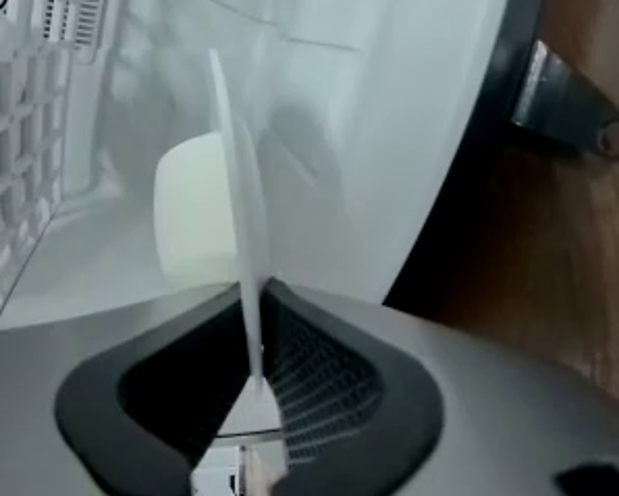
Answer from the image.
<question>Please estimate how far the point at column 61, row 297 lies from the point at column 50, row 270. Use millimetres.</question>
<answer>26 mm.</answer>
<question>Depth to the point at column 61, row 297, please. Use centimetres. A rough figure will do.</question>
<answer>17 cm.</answer>
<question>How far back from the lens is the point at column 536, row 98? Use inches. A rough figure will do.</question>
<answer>4 in.</answer>
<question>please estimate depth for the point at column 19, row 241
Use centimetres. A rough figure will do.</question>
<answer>16 cm.</answer>
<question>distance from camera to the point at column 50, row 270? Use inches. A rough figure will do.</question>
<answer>7 in.</answer>
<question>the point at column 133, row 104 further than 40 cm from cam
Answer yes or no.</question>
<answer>No.</answer>
